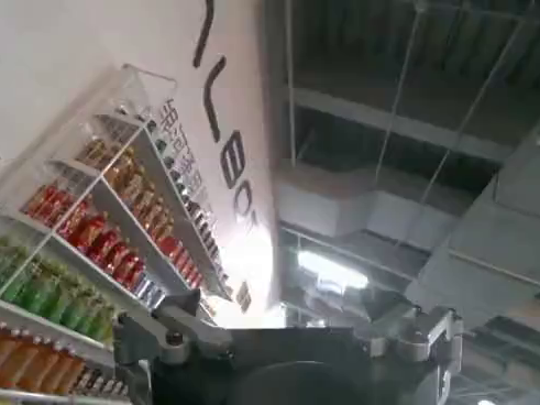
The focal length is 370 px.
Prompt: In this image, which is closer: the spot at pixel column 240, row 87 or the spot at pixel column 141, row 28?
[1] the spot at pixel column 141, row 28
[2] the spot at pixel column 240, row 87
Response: [1] the spot at pixel column 141, row 28

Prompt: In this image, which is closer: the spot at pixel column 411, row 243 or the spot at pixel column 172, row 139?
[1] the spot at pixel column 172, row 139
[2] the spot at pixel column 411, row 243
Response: [1] the spot at pixel column 172, row 139

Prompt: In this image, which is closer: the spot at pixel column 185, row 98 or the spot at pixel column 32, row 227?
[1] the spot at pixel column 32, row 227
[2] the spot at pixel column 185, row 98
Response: [1] the spot at pixel column 32, row 227

